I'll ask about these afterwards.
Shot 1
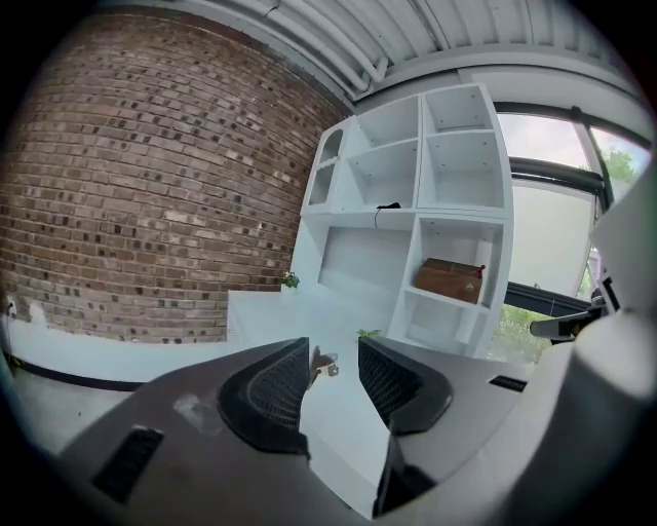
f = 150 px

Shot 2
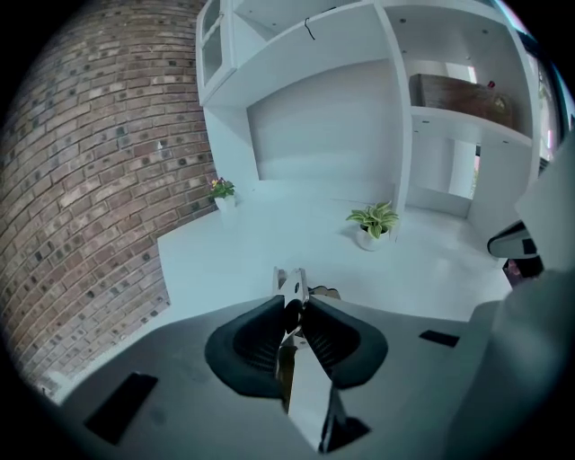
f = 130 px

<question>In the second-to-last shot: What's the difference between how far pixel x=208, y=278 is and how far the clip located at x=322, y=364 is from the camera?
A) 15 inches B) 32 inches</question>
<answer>A</answer>
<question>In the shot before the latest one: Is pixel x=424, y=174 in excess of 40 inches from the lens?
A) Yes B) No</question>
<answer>B</answer>
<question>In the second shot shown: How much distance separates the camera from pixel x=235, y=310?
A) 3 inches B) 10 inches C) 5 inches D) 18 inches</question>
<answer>A</answer>
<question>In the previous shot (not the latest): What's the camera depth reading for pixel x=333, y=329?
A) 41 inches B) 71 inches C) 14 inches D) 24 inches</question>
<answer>D</answer>
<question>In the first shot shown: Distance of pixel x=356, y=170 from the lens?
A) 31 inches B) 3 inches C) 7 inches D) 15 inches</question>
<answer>A</answer>
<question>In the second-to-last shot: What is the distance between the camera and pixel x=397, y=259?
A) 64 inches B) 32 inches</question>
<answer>B</answer>
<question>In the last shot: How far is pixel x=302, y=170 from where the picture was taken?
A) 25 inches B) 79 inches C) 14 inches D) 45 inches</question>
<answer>A</answer>
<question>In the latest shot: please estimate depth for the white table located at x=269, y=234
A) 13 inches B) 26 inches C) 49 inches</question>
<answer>A</answer>
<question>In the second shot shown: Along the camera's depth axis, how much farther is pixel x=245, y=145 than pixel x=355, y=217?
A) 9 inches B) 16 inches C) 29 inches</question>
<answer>B</answer>
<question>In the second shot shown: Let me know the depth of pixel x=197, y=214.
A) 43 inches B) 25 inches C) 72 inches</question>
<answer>B</answer>
